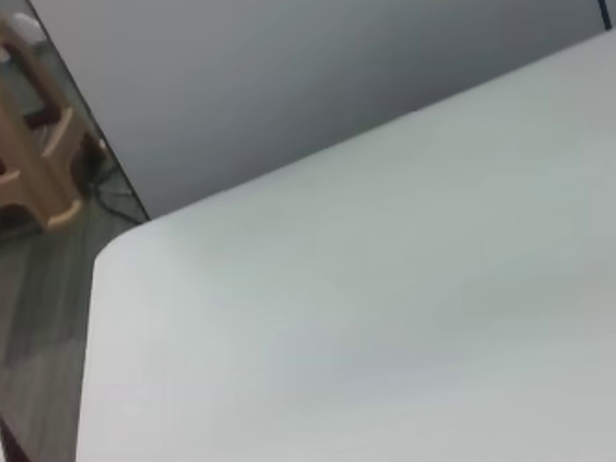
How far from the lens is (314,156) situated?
771mm

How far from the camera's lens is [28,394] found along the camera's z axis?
2096 mm

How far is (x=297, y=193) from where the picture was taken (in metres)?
0.739

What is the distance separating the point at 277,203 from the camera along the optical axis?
29.17 inches

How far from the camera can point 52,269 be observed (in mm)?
2452

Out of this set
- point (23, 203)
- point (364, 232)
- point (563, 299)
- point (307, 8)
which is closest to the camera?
point (563, 299)

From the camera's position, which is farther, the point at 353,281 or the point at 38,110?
the point at 38,110

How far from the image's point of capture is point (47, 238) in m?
2.588

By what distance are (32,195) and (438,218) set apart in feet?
6.655

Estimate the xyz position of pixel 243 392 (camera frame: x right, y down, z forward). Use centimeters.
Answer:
(-3.3, 8.4, 59.0)

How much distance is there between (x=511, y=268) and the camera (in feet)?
1.909

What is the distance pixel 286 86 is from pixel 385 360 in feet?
1.130

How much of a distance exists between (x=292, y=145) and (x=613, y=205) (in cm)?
34.3

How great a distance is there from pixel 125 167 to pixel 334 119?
0.550ft

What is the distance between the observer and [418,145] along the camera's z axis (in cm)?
72.8

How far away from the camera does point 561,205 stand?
0.610m

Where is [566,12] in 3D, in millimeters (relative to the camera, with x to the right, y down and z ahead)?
(194, -164, 833)

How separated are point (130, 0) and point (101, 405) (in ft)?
1.038

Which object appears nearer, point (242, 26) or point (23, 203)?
point (242, 26)

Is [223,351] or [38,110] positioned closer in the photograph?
[223,351]

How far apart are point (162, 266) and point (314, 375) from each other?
0.623ft

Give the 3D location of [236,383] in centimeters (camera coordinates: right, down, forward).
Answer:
(-3.8, 8.0, 59.8)

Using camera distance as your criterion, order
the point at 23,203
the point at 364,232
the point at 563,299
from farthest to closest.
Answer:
1. the point at 23,203
2. the point at 364,232
3. the point at 563,299
